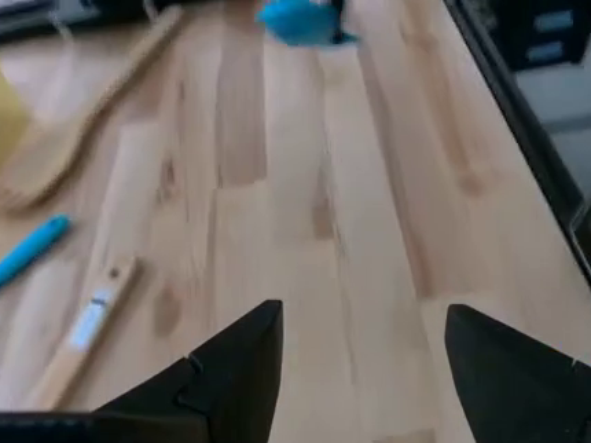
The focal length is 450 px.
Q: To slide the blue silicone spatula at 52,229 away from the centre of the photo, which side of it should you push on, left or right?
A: right
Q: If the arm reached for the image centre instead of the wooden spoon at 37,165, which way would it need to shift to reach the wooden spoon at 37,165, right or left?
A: left
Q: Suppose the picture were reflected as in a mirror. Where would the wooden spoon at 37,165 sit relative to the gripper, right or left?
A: right
